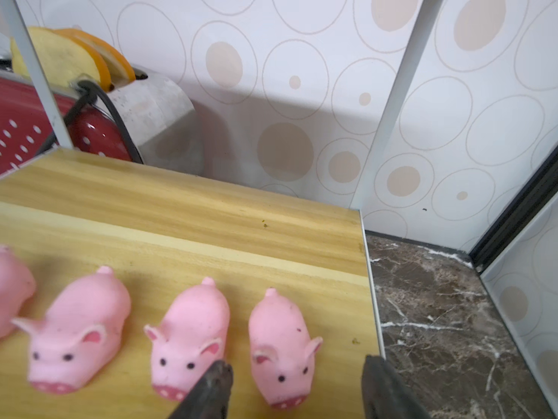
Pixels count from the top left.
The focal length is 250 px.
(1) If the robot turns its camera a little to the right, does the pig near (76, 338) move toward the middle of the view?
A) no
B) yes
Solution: A) no
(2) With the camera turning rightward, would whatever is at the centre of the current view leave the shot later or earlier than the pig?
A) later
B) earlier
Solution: A) later
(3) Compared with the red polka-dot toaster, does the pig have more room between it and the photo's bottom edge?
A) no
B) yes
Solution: A) no
